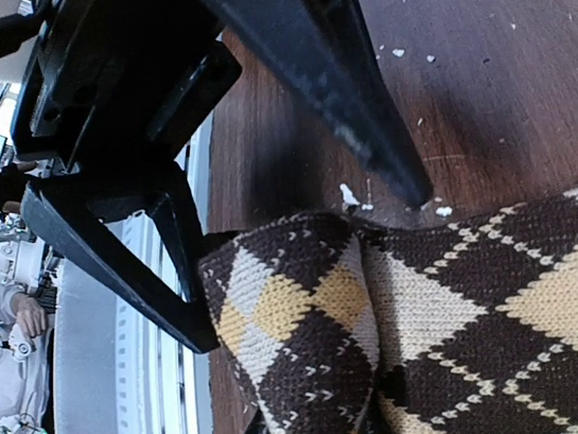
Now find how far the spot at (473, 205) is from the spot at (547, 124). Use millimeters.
about 31 mm

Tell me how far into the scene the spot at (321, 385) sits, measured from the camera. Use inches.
about 2.7 in

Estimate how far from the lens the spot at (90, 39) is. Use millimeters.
about 72 mm

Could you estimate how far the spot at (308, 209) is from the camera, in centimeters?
about 13.7 cm

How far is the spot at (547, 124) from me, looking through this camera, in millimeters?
about 76 mm

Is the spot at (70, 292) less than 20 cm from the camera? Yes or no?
no

